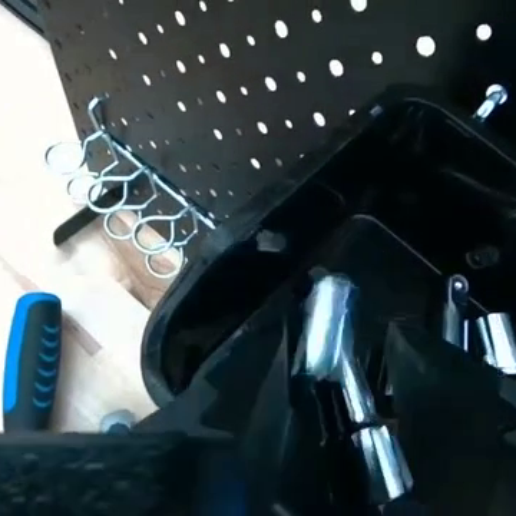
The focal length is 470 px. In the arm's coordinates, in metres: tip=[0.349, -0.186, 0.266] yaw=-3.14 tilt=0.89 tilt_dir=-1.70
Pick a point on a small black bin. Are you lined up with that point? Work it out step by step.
Small black bin: pixel (406, 273)
Spot straight below the gripper: (342, 339)
Gap right in the image: about 0.034 m
Gap up in the image: about 0.040 m
Image right, in the arm's axes = (cos(yaw), sin(yaw)) = (cos(-3.14), sin(-3.14)) = (-1.000, -0.002)
Image up, in the arm's axes = (-sin(yaw), cos(yaw)) = (0.002, -1.000)
Move = gap right * image right + gap up * image up = 0.034 * (-1.000, -0.002) + 0.040 * (0.002, -1.000) = (-0.034, -0.040) m
Target = tip + move = (0.349, -0.186) + (-0.034, -0.040) = (0.315, -0.226) m
Length of the move = sqrt((-0.034)^2 + (-0.040)^2) = 0.052 m
Lined up (within 0.02 m)? 0.052 >= 0.02, so no
